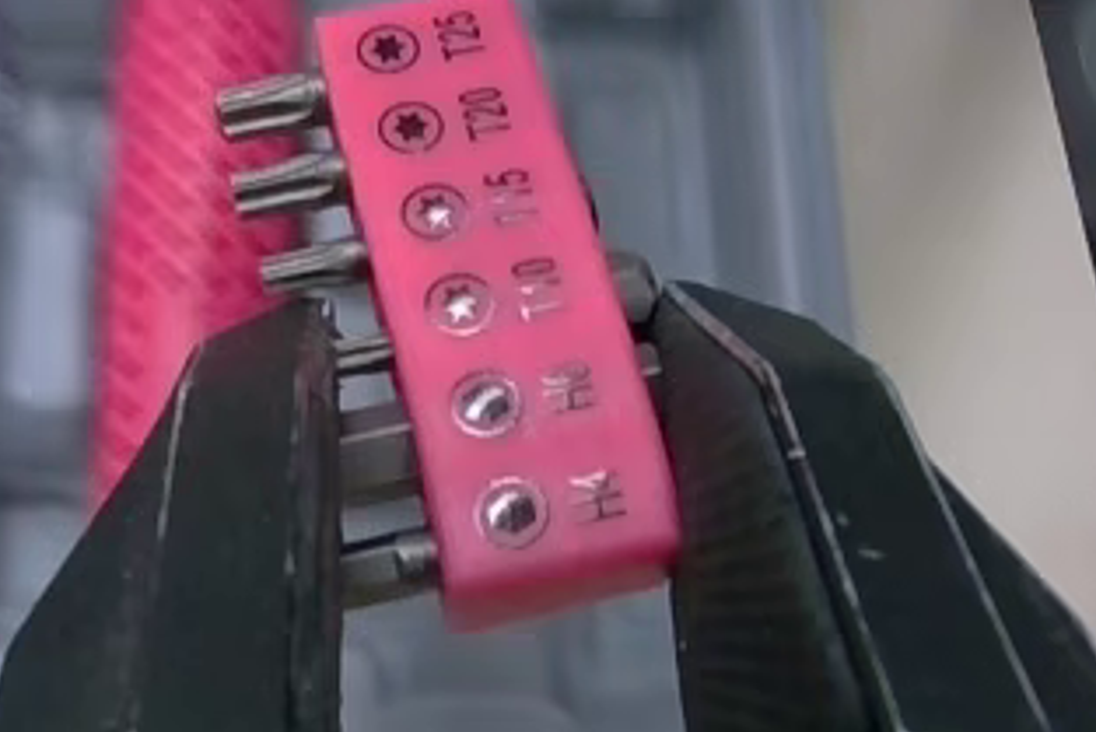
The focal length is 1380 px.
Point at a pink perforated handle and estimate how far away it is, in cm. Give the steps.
Position in the image: (544, 471)
Edges: (383, 328), (611, 275)
Span in the image = √((611 - 383)² + (328 - 275)²) = 234 px
True span ≈ 1.6 cm
Depth = focal length · true span / span in the image = 1380 · 1.6 / 234 = 9.4 cm
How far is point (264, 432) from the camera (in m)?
0.074
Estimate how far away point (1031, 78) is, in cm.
20.0
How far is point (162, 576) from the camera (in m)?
0.066
